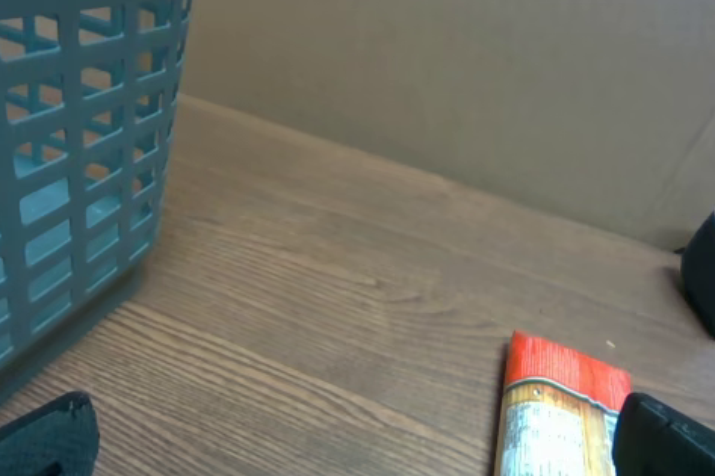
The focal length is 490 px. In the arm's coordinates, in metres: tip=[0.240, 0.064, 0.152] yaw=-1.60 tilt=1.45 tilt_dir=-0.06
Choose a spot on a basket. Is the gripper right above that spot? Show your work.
Basket: pixel (21, 64)
Going straight down, the gripper lands: below the image
Error right in the image: about -0.121 m
Error up in the image: about 0.118 m
Image right, in the arm's axes = (cos(yaw), sin(yaw)) = (cos(-1.60), sin(-1.60)) = (-0.029, -1.000)
Image up, in the arm's axes = (-sin(yaw), cos(yaw)) = (1.000, -0.029)
Move = error right * image right + error up * image up = -0.121 * (-0.029, -1.000) + 0.118 * (1.000, -0.029) = (0.122, 0.118) m
Goal = tip + move = (0.240, 0.064) + (0.122, 0.118) = (0.362, 0.182) m
Distance to move = sqrt(0.122^2 + 0.118^2) = 0.170 m
Lined up (within 0.02 m)? 0.170 >= 0.02, so no
